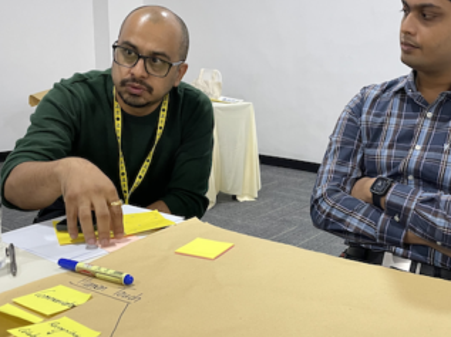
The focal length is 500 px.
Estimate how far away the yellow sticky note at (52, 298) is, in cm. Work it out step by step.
Edges: (12, 301), (91, 295)
True size across the line of sight ~ 11.9 cm
Size in pixels = sqrt((91 - 12)**2 + (301 - 295)**2) = 79 px
Distance = focal length * true size / size in pixels = 500 * 11.9 / 79 = 75.3 cm
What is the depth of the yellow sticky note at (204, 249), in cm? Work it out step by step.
Edges: (175, 251), (233, 244)
True size across the line of sight ~ 11.3 cm
Size in pixels = sqrt((233 - 175)**2 + (251 - 244)**2) = 58 px
Distance = focal length * true size / size in pixels = 500 * 11.3 / 58 = 97.4 cm
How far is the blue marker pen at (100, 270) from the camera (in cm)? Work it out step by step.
Edges: (57, 261), (133, 281)
True size across the line of sight ~ 13.1 cm
Size in pixels = sqrt((133 - 57)**2 + (281 - 261)**2) = 79 px
Distance = focal length * true size / size in pixels = 500 * 13.1 / 79 = 82.9 cm
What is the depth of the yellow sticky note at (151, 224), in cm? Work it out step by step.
Edges: (123, 228), (173, 222)
True size across the line of sight ~ 11.3 cm
Size in pixels = sqrt((173 - 123)**2 + (228 - 222)**2) = 50 px
Distance = focal length * true size / size in pixels = 500 * 11.3 / 50 = 113.0 cm
